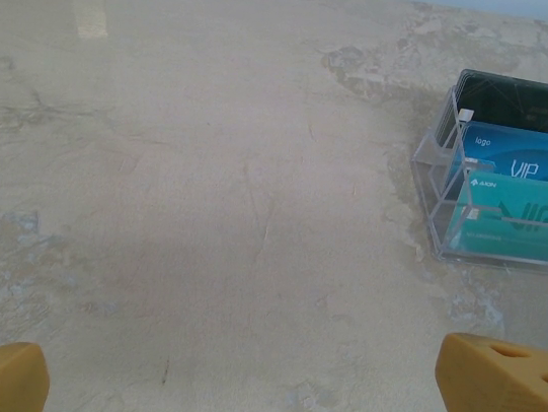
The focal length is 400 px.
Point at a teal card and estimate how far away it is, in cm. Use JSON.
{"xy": [486, 232], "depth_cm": 27.9}
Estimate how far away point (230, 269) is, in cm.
26.0
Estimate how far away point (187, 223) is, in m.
0.274
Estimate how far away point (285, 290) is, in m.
0.258
